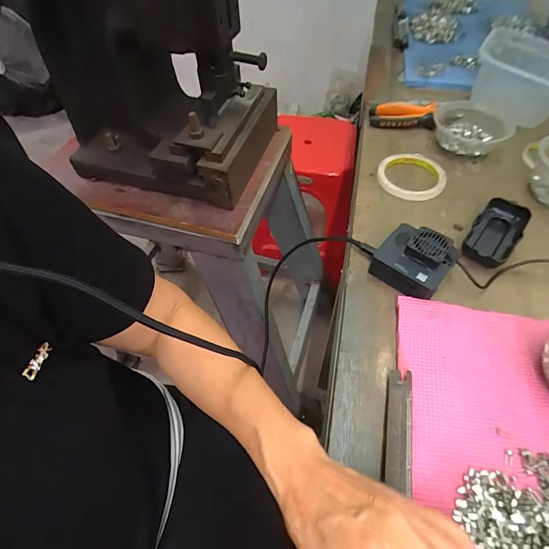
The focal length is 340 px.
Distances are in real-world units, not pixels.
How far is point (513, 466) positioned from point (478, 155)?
16.90 inches

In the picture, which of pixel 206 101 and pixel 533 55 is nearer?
pixel 206 101

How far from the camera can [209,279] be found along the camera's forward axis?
0.628m

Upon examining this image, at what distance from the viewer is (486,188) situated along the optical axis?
1.628ft

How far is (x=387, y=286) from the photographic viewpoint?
398mm

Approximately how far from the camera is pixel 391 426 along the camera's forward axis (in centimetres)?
30.4

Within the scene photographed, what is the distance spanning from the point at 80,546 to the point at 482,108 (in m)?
0.755

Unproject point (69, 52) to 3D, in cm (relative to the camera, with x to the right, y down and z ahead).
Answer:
(-27.6, -29.9, 45.9)

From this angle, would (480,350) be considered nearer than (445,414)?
No

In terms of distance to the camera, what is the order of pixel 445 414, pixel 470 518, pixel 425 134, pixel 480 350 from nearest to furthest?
pixel 470 518, pixel 445 414, pixel 480 350, pixel 425 134

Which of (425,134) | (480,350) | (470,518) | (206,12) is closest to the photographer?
(470,518)

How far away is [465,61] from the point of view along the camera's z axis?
67.0 cm

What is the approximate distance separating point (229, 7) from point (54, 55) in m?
0.253

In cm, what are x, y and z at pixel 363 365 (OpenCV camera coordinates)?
(9.2, 9.4, 35.3)

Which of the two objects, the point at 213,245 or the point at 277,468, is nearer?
the point at 277,468

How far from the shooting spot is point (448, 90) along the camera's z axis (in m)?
0.659

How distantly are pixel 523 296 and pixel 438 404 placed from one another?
190 millimetres

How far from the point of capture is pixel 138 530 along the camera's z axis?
334 millimetres

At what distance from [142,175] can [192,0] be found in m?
0.241

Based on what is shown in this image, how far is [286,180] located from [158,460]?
542 millimetres

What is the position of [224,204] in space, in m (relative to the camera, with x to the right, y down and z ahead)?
(-0.078, -0.109, 0.530)

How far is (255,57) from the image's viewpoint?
43.6 cm

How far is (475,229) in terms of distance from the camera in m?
0.430
